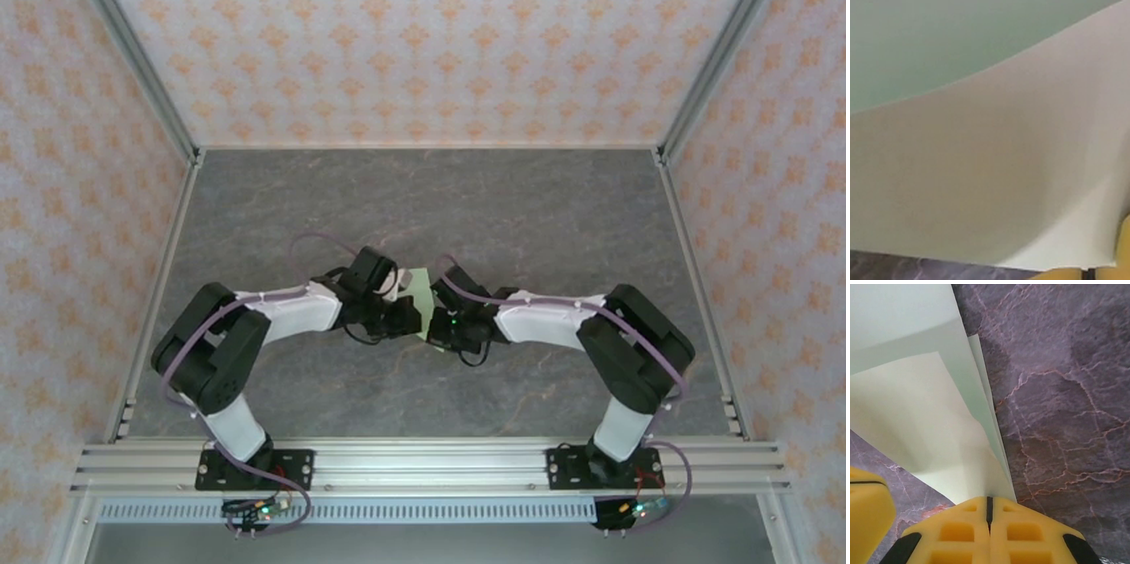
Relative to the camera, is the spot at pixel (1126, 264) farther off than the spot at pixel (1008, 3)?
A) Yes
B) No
A
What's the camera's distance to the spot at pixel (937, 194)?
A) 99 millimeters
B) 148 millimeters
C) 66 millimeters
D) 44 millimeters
A
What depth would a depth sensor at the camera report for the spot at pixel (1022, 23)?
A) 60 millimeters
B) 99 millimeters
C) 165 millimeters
B
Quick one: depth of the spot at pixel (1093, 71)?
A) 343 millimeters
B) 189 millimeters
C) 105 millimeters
C
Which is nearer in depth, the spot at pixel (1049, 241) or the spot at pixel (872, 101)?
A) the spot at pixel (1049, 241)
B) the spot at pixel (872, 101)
B
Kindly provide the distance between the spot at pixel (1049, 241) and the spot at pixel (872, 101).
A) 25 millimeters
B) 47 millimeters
B
